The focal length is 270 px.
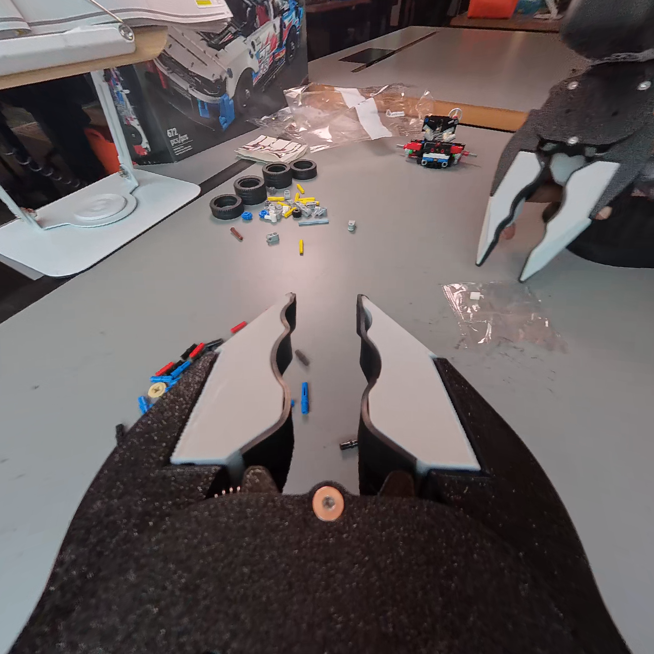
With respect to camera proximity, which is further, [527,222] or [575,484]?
[527,222]

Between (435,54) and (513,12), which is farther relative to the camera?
(513,12)

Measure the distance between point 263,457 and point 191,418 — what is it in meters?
0.022

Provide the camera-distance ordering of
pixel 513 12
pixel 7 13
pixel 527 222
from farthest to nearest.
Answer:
pixel 513 12 > pixel 527 222 > pixel 7 13

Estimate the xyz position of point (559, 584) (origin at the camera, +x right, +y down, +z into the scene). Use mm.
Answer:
(38, 42, 45)

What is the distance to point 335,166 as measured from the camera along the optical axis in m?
0.462

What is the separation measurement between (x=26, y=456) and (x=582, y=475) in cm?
37.4

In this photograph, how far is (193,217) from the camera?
368mm

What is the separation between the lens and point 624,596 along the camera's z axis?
14.5 centimetres

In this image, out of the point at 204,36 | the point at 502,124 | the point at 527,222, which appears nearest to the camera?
the point at 527,222

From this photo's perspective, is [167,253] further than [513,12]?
No

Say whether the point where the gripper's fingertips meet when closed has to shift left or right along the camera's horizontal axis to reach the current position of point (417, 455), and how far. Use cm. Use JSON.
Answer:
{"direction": "right", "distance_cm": 2.1}

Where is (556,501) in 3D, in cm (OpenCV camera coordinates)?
(4.7, 3.5, 5.6)

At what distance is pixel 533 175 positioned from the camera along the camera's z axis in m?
0.244

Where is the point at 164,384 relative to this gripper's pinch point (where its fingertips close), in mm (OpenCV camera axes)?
(-129, 60, 64)

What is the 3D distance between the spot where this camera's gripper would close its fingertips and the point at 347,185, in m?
0.336

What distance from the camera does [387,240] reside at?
1.102ft

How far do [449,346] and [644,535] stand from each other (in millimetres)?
154

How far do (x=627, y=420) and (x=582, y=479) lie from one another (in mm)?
66

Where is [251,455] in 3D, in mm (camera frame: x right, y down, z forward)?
(-18, 31, 65)

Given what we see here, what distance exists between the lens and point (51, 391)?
21.7 cm

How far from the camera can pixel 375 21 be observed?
10.673ft

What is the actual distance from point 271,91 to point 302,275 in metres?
0.501

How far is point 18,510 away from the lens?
169 millimetres

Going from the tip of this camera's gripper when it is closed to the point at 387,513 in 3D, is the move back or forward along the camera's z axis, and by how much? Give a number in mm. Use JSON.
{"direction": "back", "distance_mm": 102}

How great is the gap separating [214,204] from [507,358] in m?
0.377

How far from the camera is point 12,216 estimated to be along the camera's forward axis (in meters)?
1.538
